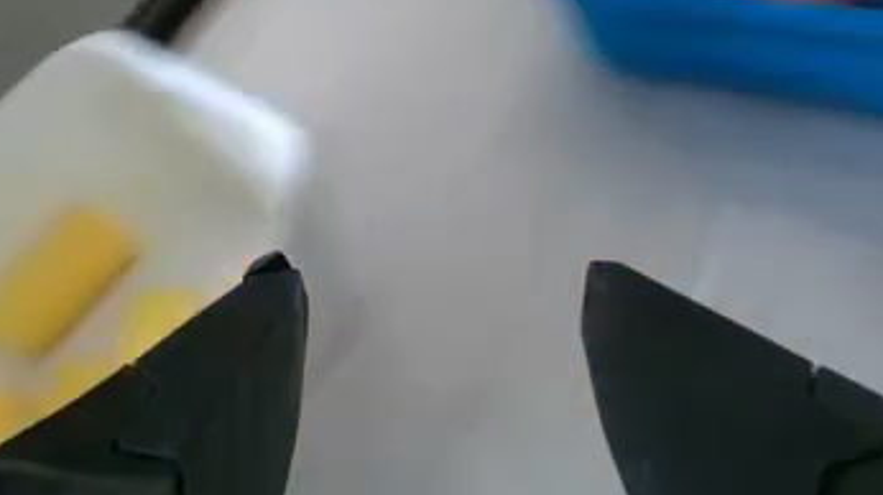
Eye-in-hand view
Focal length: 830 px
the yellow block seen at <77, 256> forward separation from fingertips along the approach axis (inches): 7.8
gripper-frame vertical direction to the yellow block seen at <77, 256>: down
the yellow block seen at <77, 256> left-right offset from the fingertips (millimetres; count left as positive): +129
